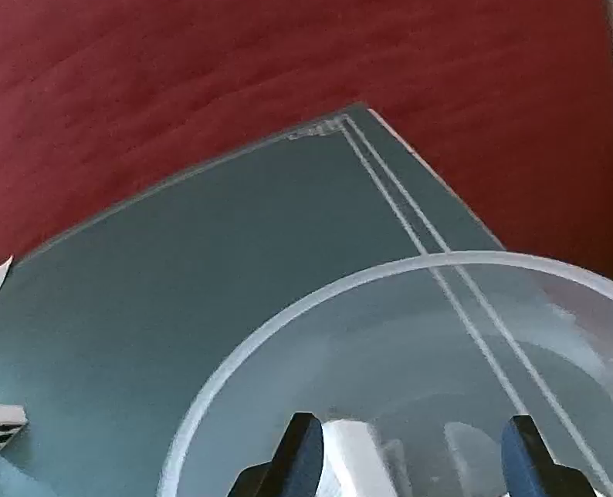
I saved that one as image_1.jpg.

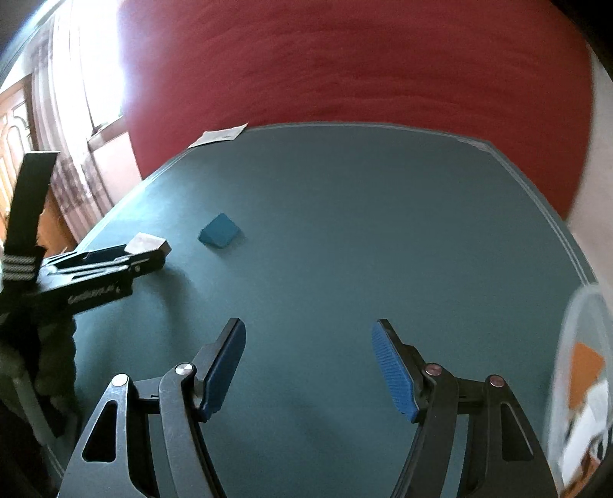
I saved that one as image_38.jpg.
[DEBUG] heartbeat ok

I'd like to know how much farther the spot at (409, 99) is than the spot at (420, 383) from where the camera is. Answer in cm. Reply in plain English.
Along the optical axis, the spot at (409, 99) lies beyond the spot at (420, 383) by 44.9 centimeters.
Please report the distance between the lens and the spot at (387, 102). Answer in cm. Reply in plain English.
The distance between the lens and the spot at (387, 102) is 55.6 centimeters.
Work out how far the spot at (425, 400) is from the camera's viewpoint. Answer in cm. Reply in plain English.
The distance between the lens and the spot at (425, 400) is 6.2 centimeters.
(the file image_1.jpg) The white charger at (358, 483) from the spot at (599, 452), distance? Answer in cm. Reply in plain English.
The actual distance between the white charger at (358, 483) and the spot at (599, 452) is close to 9.0 centimeters.
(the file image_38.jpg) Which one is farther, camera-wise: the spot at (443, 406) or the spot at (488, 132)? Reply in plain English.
Between the spot at (443, 406) and the spot at (488, 132), the object deeper in the scene is the spot at (488, 132).
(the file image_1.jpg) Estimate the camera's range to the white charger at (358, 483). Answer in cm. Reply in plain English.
From where the picture was taken, the white charger at (358, 483) is about 14.0 centimeters away.
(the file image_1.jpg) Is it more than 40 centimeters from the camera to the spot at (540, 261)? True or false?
False
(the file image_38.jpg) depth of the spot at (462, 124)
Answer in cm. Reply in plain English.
The estimated depth of the spot at (462, 124) from the camera is 48.4 centimeters.
